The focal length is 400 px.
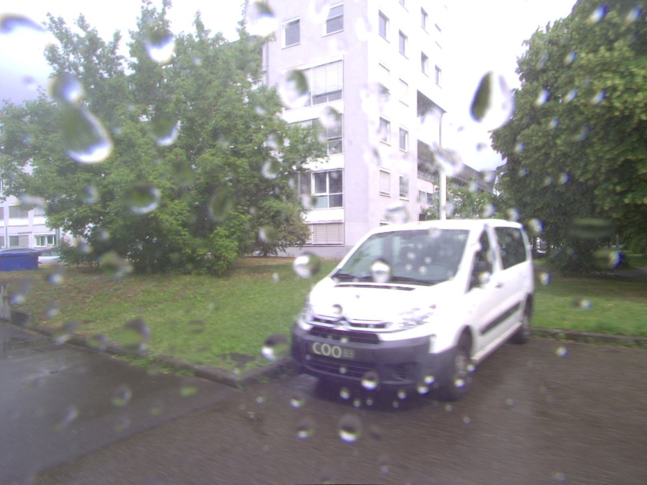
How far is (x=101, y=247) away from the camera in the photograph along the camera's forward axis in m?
11.7

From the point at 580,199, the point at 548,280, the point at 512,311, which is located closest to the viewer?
the point at 512,311

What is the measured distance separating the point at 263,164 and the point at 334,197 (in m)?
12.7

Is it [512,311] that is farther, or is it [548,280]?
[548,280]

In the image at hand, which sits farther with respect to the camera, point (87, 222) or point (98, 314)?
point (87, 222)

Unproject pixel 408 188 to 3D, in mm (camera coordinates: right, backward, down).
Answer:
(5784, -26782, -3541)

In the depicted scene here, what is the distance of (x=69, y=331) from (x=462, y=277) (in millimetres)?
6879

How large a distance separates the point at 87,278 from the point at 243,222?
4130 mm

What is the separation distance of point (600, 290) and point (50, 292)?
15.7 m

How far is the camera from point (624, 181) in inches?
403

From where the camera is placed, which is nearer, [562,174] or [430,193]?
[562,174]

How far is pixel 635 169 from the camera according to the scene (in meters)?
9.95

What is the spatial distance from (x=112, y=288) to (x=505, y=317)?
868 cm

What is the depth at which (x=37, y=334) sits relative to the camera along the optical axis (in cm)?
754

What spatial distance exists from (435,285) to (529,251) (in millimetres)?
3498

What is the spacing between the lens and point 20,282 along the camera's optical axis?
9.63 m

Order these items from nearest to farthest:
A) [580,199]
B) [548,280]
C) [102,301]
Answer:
[102,301]
[580,199]
[548,280]

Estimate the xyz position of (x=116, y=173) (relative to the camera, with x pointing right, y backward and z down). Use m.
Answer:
(-5.39, -10.59, -1.72)

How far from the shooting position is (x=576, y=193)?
1325 cm

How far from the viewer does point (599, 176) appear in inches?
420

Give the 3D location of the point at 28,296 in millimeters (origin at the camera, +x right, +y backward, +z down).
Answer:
(-6592, -9117, 1162)

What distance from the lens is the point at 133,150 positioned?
361 inches

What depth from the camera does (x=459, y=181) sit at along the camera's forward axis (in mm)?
64223
